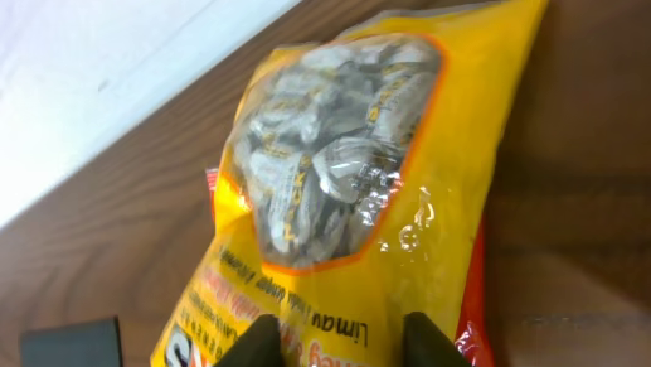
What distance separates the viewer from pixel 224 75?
0.21 meters

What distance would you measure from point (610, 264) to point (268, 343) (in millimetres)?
88

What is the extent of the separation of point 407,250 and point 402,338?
1.9 centimetres

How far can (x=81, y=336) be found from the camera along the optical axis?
302 mm

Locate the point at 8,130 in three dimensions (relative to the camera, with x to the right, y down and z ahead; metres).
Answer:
(-0.211, -0.035, 0.276)

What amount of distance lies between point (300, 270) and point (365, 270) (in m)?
0.02

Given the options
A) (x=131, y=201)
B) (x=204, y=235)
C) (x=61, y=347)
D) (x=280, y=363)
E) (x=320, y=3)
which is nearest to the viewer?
(x=280, y=363)

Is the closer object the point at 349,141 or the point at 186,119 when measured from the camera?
the point at 349,141

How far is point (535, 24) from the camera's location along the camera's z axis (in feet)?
0.36

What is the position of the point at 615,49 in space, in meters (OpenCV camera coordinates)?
(0.075, -0.035, 0.104)

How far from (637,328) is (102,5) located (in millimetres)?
229

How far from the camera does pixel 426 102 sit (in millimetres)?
98

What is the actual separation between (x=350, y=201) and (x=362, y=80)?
3.4 cm

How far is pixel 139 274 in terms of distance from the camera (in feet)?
0.83

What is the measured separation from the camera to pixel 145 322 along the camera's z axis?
0.25 meters

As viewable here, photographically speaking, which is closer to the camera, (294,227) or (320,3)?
(294,227)

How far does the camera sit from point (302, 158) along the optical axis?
108mm

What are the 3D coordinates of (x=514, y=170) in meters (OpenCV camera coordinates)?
(0.055, -0.004, 0.118)

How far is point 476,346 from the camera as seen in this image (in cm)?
11.3

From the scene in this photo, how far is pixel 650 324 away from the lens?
9.6 cm

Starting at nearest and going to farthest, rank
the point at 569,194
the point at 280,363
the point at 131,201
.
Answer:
1. the point at 280,363
2. the point at 569,194
3. the point at 131,201

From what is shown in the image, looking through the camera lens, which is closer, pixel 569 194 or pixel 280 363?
pixel 280 363
